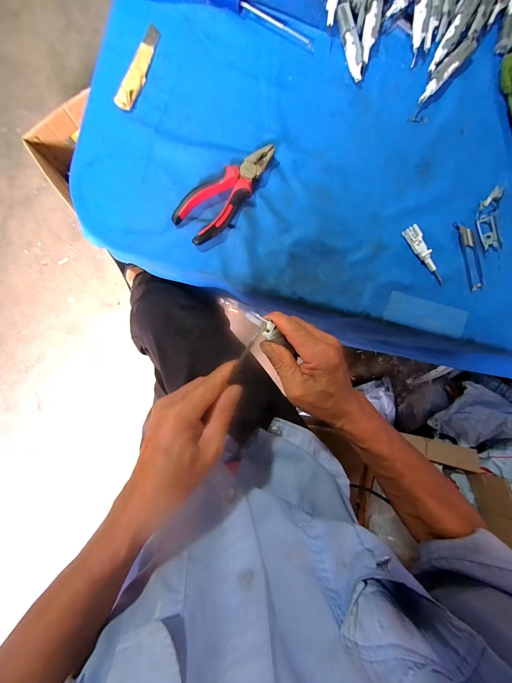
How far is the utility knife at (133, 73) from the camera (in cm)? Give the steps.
Opposite edges: (158, 30), (120, 109)
Real size parallel to the image plane ~ 11.3 cm
Size in pixels = sqrt((158 - 120)**2 + (109 - 30)**2) = 88 px
Focal length ~ 260 px
Depth = focal length * real size / size in pixels = 260 * 11.3 / 88 = 33.4 cm
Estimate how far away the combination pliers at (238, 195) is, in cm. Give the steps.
Opposite edges: (176, 226), (268, 144)
Real size parallel to the image plane ~ 15.8 cm
Size in pixels = sqrt((268 - 176)**2 + (226 - 144)**2) = 123 px
Depth = focal length * real size / size in pixels = 260 * 15.8 / 123 = 33.4 cm
